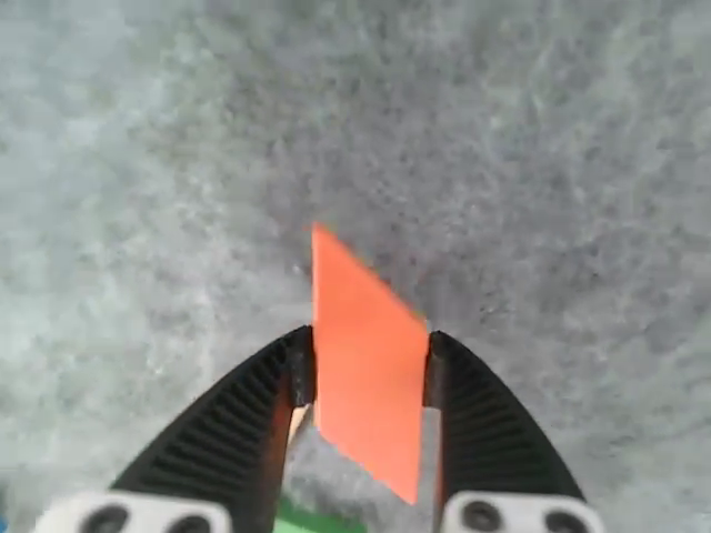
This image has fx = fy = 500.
Question: Looking at this photo, what's the depth of the orange parallelogram at column 367, row 355? Give it in cm. Tell me briefly.
Answer: Roughly 11.8 cm from the viewpoint.

Question: Estimate depth: the spot at pixel column 104, row 512. Give it in cm. Tell me briefly.
Answer: Approximately 7.2 cm.

Question: i need the depth for the spot at pixel column 358, row 385
Give it in cm. Tell me briefly.
Answer: That's 12.0 cm.

Question: I need the depth offset of the spot at pixel column 641, row 302 relative to the spot at pixel column 211, row 411, please. Give it in cm. Tell me briefly.
Answer: Just about 3.5 cm.

Question: Where along the depth axis is the spot at pixel column 687, row 200, counting from the camera? Give it in cm. Tell me briefly.
Answer: The camera is 11.8 cm from the spot at pixel column 687, row 200.

Question: Taking 7.9 cm as the threshold, is the spot at pixel column 528, row 251 beyond it from the camera? Answer yes or no.
Answer: Yes.

Question: Estimate how far from the lens the spot at pixel column 532, row 120 is. Give it in cm. Tell me briefly.
Answer: Roughly 11.3 cm.

Question: In three-dimensional space, how far apart are the spot at pixel column 358, row 385 and the spot at pixel column 641, row 302? Give it in cm. Tell me briefly.
Answer: 7.6 cm or so.

